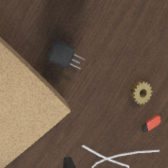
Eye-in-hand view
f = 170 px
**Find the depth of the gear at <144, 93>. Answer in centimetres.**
27.2

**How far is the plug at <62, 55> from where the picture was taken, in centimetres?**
19.5

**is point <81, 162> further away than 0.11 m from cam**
Yes.

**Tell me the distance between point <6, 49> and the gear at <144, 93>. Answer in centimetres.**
21.5

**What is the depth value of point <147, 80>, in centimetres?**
27.8

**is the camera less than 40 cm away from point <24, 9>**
Yes.

